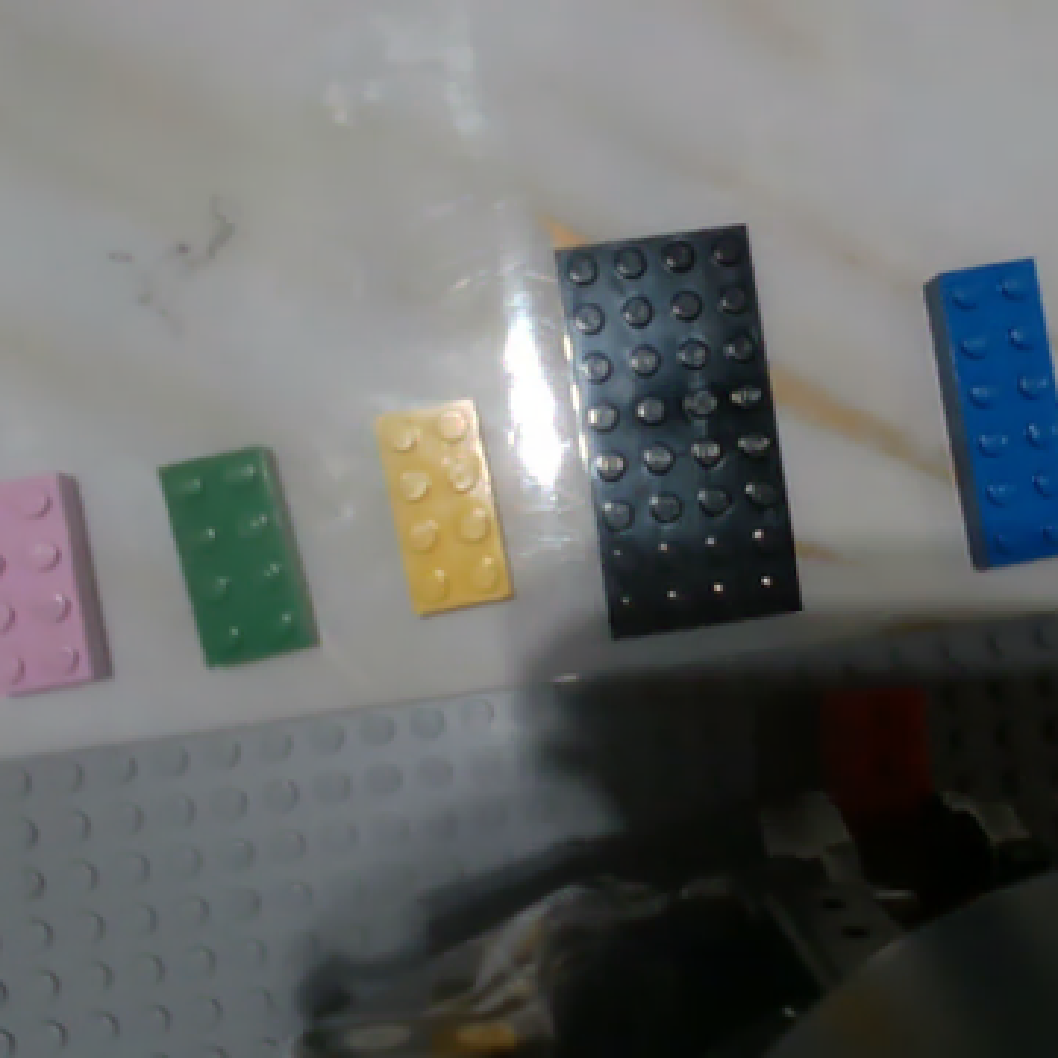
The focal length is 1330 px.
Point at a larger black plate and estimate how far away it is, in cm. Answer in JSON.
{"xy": [677, 430], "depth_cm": 21.7}
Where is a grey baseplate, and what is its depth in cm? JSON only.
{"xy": [48, 853], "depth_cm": 21.1}
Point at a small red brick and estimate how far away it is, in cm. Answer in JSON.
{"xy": [880, 747], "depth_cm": 21.3}
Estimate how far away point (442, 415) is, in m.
0.21
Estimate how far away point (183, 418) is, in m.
0.21
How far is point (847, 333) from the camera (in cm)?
22.2
